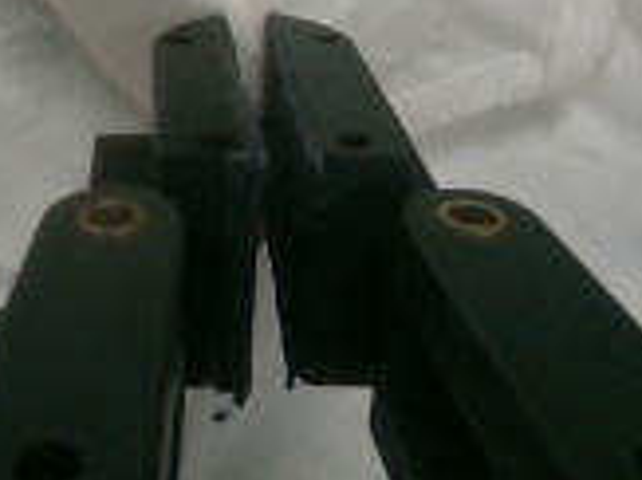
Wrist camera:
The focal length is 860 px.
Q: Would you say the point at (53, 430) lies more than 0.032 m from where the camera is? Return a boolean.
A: true
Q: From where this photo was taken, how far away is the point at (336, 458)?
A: about 0.111 m
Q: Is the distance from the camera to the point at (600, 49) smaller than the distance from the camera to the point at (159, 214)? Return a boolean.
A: false
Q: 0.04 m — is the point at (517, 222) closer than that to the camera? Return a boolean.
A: false
